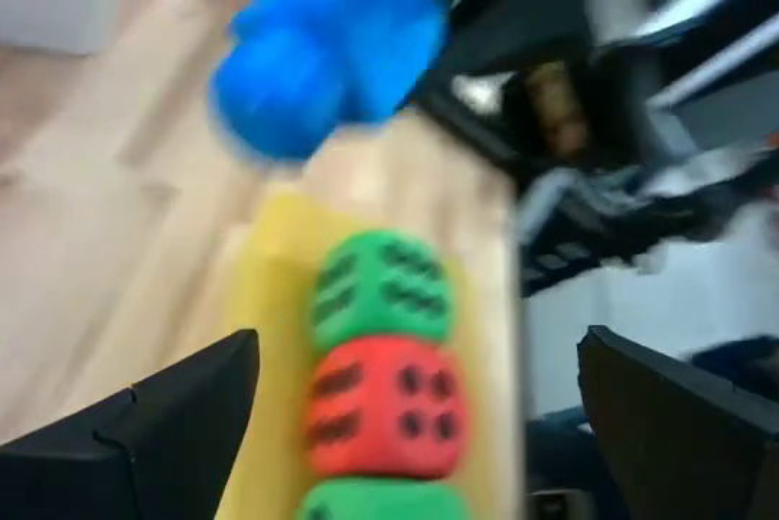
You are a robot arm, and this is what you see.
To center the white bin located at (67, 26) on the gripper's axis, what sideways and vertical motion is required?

21.4 centimetres left and 9.9 centimetres up

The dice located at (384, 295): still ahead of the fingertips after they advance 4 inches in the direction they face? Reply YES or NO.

YES

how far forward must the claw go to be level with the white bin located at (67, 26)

Approx. 24.5 centimetres

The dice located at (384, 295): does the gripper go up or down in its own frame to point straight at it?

Down

